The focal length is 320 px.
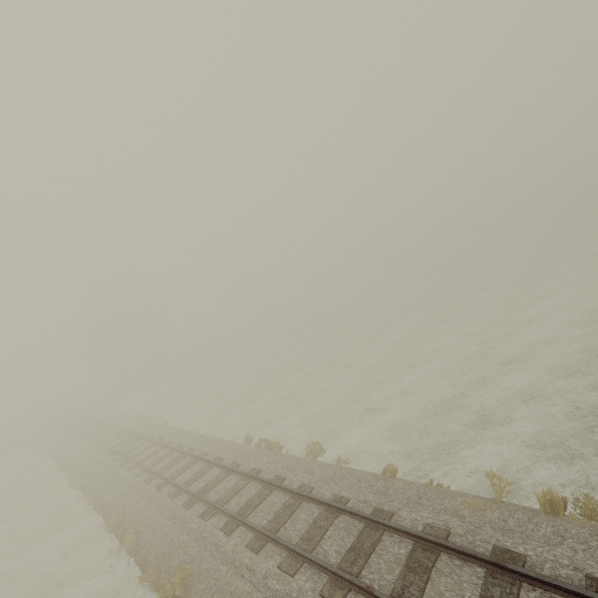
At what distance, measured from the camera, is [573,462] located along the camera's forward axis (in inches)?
362

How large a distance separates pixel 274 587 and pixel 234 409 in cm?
1693

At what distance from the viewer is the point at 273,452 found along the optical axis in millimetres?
13736

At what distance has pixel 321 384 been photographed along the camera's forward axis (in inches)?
886

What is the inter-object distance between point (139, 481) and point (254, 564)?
31.2 feet

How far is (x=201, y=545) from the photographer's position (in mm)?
9816

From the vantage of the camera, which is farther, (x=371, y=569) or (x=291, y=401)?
(x=291, y=401)

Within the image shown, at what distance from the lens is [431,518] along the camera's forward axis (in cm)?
784

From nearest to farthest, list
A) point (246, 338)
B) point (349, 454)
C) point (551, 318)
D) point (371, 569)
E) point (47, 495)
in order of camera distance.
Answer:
1. point (371, 569)
2. point (349, 454)
3. point (551, 318)
4. point (47, 495)
5. point (246, 338)

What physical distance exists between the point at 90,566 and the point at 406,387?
1590 centimetres

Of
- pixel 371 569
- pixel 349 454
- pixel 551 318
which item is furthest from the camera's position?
pixel 551 318

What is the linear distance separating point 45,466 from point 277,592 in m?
28.9

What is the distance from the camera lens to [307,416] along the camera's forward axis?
726 inches

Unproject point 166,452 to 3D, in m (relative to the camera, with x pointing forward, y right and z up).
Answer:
(17.37, -7.28, -8.37)

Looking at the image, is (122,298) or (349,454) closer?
(349,454)

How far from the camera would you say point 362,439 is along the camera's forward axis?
14181 millimetres

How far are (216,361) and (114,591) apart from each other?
109ft

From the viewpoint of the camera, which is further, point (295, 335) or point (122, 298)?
point (122, 298)

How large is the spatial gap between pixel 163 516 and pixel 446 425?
11.4 metres
